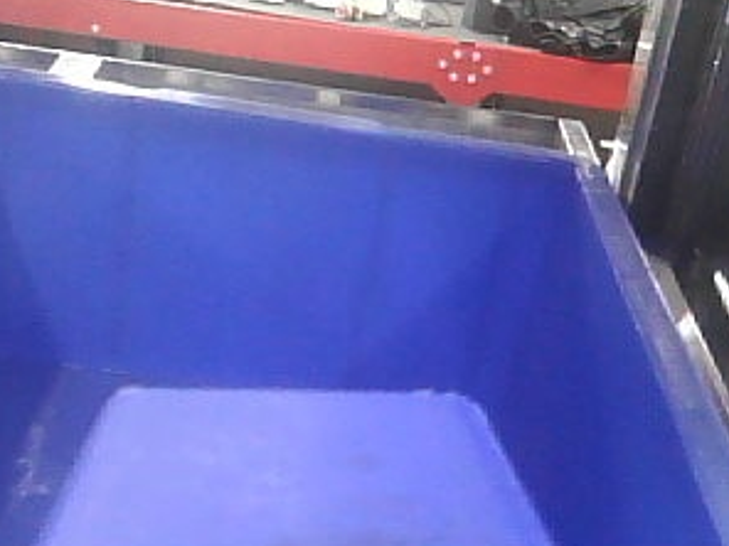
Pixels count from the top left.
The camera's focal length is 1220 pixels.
The distance from the camera to the point at (220, 483) is 91 mm.
Of the point at (82, 259) and the point at (476, 429), the camera is closer to the point at (476, 429).
Comparing how far the point at (688, 129) and the point at (695, 473) are from the camera, the nearer is the point at (695, 473).
From the viewpoint of this photo, the point at (306, 220) is 665 mm away.
Relative to the camera, the point at (193, 143) sits at a depth of 647 mm.
The direct distance between the point at (220, 483) and the point at (82, 259) works out to 598 mm.
The point at (476, 429) lies at a distance from the point at (688, 129) of about 923 mm.
